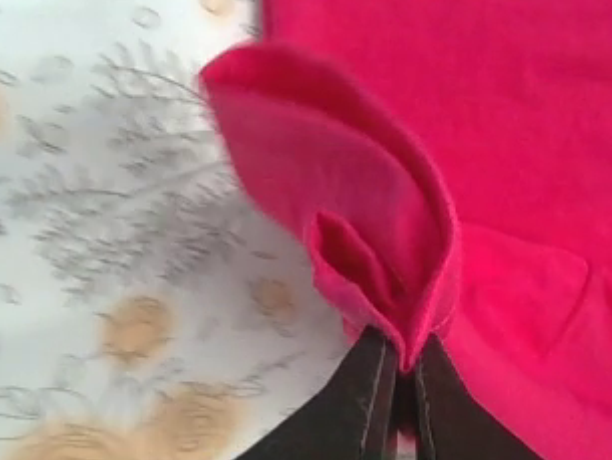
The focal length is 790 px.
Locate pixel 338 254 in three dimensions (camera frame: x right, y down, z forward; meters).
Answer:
(0.007, 0.005, 0.165)

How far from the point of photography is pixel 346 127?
6.72 inches

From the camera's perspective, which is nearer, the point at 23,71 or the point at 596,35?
the point at 23,71

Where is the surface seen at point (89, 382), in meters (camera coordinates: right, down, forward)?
(-0.067, 0.048, 0.256)

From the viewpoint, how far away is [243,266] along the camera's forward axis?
26.8 centimetres

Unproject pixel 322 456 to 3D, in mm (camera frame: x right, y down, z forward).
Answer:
(2, 25, 85)

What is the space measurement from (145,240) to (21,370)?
2.12 inches

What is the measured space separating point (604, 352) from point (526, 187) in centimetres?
7.8

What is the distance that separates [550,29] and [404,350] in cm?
20.1

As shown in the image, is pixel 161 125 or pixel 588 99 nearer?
pixel 161 125

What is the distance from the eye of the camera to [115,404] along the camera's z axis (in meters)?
0.260

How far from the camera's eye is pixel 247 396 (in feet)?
0.898

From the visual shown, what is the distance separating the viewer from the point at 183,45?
25.3cm

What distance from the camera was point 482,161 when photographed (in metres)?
0.284

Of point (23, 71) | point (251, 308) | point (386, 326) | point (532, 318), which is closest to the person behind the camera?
point (386, 326)

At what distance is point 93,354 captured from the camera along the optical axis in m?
0.256

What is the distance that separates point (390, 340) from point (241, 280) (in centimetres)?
13.9

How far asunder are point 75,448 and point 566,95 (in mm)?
215

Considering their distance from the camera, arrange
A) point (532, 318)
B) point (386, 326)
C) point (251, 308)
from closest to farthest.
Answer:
1. point (386, 326)
2. point (251, 308)
3. point (532, 318)

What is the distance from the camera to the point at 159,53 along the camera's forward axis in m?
0.251

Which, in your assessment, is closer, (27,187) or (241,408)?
(27,187)

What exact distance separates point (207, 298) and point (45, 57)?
8.8 centimetres

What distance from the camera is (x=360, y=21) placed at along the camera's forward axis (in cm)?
26.8
